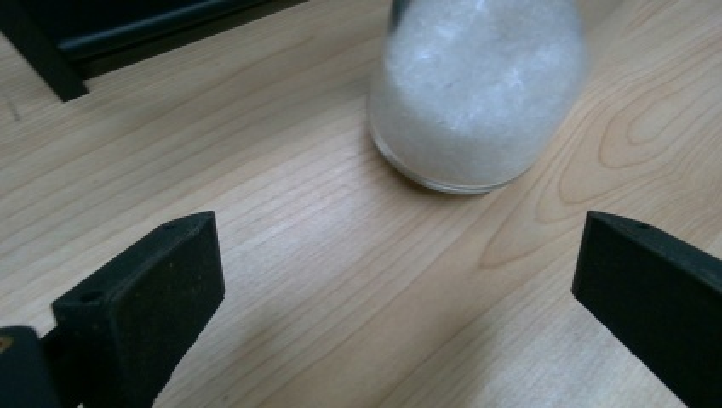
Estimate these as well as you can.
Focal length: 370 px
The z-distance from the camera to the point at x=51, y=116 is 12.0 centimetres.
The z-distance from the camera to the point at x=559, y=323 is 10.3 centimetres.
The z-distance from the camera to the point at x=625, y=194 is 12.5 centimetres.
